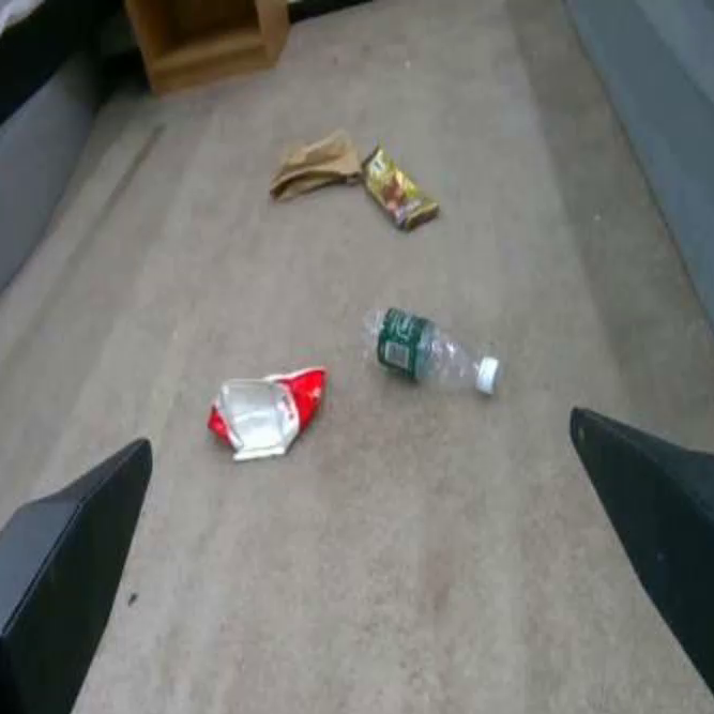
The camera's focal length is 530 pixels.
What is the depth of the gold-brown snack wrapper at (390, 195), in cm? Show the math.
Real span: about 7.2 cm
Edges: (381, 206), (409, 177)
Span in the image = sqrt((409 - 381)^2 + (206 - 177)^2) = 40 px
Distance = focal length * real span / span in the image = 530 * 7.2 / 40 = 95.4 cm
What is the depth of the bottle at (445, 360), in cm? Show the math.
Real span: about 17.8 cm
Edges: (365, 324), (494, 383)
Span in the image = sqrt((494 - 365)^2 + (383 - 324)^2) = 142 px
Distance = focal length * real span / span in the image = 530 * 17.8 / 142 = 66.4 cm
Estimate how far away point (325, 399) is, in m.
0.715
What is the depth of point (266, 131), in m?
1.312
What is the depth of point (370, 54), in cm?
146.1
